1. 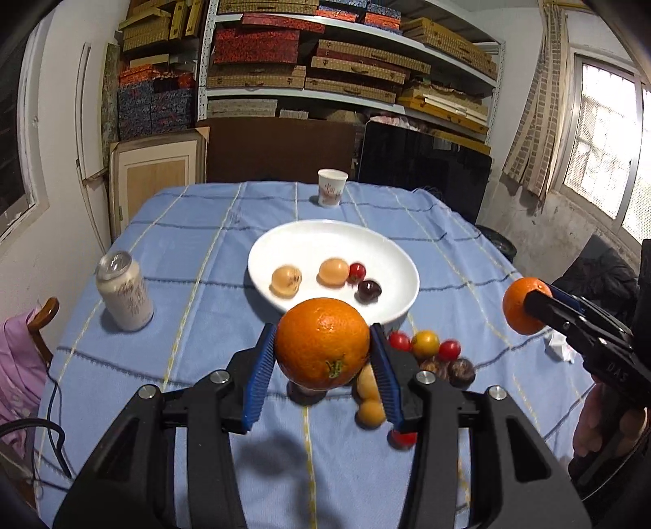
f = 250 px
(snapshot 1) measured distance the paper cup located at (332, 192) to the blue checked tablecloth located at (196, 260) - 35.1 centimetres
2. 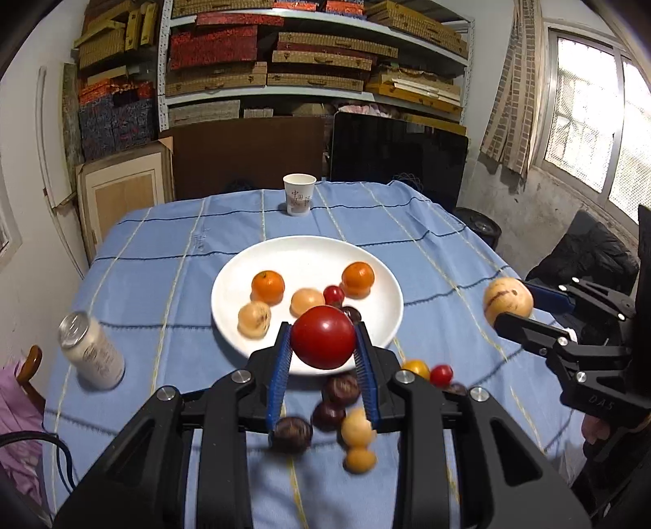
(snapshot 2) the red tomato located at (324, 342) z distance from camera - 10.3 centimetres
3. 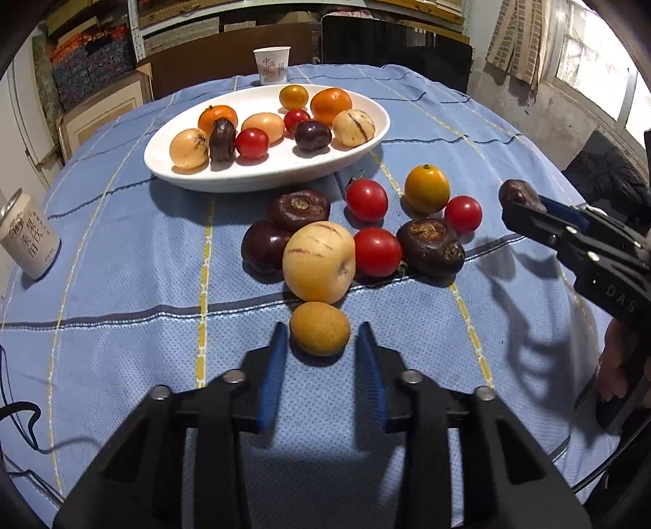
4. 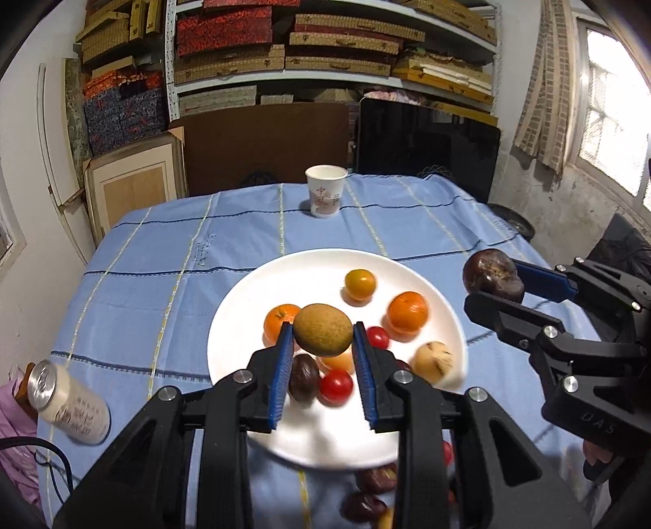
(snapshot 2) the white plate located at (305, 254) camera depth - 42.4 centimetres
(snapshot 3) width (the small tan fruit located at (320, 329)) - 2.9 centimetres
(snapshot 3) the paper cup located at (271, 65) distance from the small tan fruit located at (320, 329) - 49.1 centimetres
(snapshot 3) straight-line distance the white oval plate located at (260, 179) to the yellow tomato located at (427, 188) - 11.7 centimetres
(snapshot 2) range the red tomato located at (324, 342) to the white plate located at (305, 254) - 32.6 centimetres
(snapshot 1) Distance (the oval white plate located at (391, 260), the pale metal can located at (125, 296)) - 40.1 centimetres
